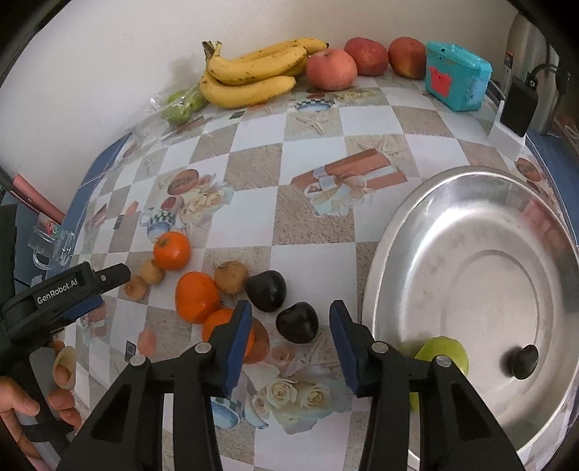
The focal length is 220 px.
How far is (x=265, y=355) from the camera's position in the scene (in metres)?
0.15

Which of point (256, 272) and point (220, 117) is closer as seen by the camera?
point (256, 272)

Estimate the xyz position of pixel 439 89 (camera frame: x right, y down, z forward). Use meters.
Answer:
(0.204, -0.214, 0.187)

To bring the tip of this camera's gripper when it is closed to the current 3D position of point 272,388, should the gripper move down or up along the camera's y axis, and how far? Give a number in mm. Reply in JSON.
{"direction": "down", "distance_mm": 62}

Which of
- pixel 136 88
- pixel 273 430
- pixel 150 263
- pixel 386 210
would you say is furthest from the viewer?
pixel 136 88

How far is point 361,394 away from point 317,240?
0.401ft

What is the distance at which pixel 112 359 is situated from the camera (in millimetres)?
176

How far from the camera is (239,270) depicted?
0.16m

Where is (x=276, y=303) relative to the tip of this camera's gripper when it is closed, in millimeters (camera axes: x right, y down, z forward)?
(-9, 0, 17)

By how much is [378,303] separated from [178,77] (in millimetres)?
552

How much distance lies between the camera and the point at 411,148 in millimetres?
181

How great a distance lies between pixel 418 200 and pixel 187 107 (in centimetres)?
38.5

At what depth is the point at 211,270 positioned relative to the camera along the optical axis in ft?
0.61

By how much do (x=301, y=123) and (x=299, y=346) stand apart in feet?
0.77

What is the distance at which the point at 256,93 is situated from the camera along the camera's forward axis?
26.2 cm

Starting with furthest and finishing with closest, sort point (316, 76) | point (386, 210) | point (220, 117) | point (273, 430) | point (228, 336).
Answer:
1. point (220, 117)
2. point (316, 76)
3. point (386, 210)
4. point (273, 430)
5. point (228, 336)

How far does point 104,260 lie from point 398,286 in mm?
365

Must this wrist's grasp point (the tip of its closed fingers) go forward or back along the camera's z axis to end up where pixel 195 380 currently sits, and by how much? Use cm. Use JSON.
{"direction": "back", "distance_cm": 7.1}

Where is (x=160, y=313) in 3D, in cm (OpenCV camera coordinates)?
(-12.4, 6.2, 18.4)

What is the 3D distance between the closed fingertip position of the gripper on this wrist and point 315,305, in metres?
0.03

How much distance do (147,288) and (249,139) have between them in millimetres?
207

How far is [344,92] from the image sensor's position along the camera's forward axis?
0.24 m

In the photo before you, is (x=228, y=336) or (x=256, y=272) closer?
(x=228, y=336)

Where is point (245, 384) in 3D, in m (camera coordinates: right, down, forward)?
(-0.032, 0.100, 0.140)

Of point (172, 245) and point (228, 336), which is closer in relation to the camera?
point (228, 336)

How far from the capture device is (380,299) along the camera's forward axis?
0.12 metres

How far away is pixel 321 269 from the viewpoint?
16.1 cm
